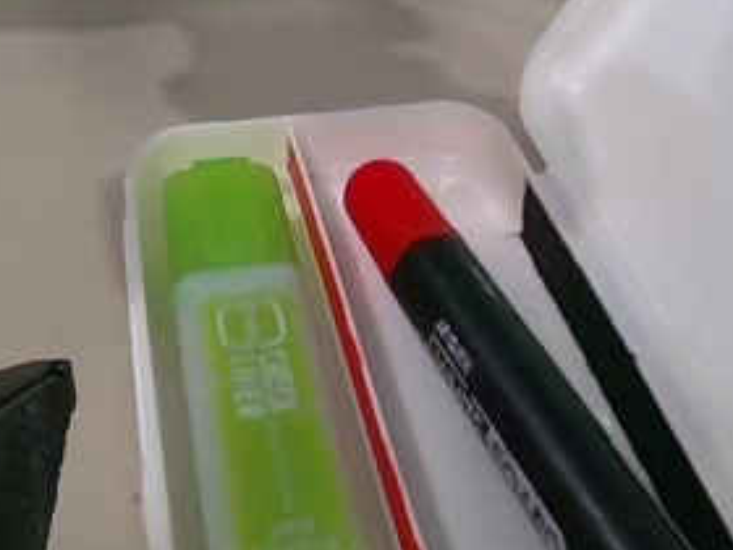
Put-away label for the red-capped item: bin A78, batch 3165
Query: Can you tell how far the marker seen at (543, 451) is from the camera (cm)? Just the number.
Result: 17.6
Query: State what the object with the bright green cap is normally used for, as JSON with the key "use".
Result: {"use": "highlighting text"}
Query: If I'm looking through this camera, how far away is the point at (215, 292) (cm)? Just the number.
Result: 19.5
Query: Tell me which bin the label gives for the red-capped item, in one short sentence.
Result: The red-capped item goes in bin A78.
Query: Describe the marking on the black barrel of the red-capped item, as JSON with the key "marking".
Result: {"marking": "white printed lettering"}
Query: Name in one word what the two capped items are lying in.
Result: Case
